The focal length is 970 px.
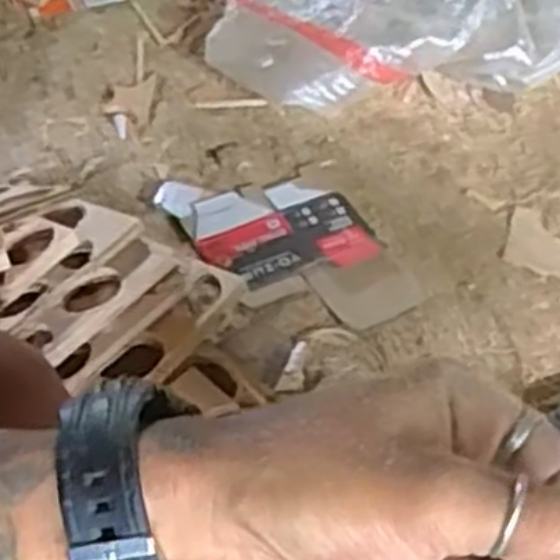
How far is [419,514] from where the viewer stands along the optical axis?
0.235 meters

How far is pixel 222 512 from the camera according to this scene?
0.249 meters

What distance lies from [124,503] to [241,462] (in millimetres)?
34

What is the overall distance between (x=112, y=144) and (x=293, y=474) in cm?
103.2

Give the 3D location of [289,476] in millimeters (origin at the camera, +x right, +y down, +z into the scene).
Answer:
(2, 50, 246)

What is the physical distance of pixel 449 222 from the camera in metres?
1.210

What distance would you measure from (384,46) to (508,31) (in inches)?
6.37

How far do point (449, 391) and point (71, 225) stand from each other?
0.813 meters

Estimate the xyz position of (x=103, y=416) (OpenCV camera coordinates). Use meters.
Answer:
(-0.050, 0.038, 0.270)

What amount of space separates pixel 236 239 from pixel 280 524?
90.4 centimetres

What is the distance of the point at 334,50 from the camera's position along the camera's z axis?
1.269m

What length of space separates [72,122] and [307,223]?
0.337 m

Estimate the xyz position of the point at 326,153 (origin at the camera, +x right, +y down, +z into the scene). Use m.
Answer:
(0.059, -0.163, 1.267)

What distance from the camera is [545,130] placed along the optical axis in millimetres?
1352

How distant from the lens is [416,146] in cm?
129.2

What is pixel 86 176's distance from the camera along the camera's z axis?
47.03 inches

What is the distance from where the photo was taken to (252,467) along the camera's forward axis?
250 mm

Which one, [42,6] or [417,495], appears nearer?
[417,495]

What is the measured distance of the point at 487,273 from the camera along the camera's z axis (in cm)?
115.8
